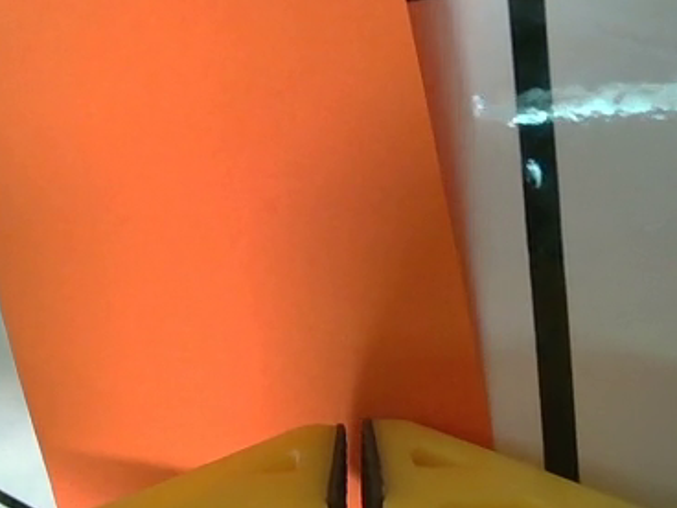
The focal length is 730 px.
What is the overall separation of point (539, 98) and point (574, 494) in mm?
39

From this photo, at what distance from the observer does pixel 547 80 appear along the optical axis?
0.235 ft

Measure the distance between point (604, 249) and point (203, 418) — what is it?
0.073 m

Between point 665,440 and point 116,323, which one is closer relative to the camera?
point 665,440

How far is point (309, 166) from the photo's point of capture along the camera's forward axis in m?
0.090

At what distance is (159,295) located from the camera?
0.118 meters

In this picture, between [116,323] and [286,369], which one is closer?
[286,369]

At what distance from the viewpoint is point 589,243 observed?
74 mm

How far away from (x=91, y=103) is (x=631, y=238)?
0.277 feet

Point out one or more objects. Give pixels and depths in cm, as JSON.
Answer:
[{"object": "paper", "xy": [194, 148], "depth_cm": 10.2}]

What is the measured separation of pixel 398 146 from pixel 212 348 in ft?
0.159

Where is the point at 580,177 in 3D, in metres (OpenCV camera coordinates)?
(0.024, -0.008, 0.072)

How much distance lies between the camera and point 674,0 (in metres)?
0.063

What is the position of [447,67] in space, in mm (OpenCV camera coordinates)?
(12, -20, 78)

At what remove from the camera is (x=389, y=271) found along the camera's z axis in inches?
3.45

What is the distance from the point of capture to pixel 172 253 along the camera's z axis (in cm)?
11.2

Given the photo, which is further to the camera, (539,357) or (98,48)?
(98,48)

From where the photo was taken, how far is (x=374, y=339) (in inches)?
3.62
